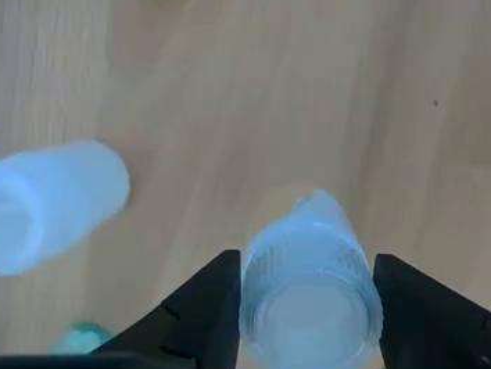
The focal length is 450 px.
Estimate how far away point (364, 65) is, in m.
0.165
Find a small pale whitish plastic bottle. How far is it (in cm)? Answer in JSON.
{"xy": [311, 316], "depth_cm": 9.5}
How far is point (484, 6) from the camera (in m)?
0.198
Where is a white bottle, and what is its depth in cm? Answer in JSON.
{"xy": [27, 203], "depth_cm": 11.9}
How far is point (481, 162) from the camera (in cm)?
21.4
